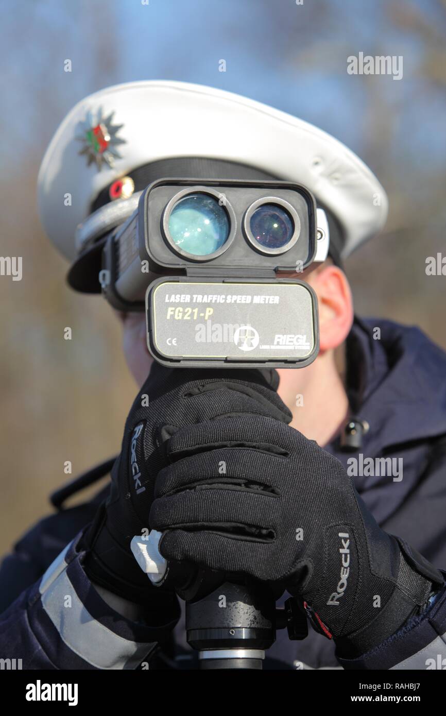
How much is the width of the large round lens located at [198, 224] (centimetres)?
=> Roughly 4.4 centimetres
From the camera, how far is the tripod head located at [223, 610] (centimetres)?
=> Roughly 80.3 centimetres
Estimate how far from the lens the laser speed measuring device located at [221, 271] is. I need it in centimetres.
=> Roughly 83.8 centimetres
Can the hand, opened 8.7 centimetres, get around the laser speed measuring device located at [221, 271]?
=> Nope
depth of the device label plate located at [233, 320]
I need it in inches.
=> Roughly 32.8 inches
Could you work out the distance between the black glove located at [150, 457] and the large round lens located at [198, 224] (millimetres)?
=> Roughly 165 millimetres
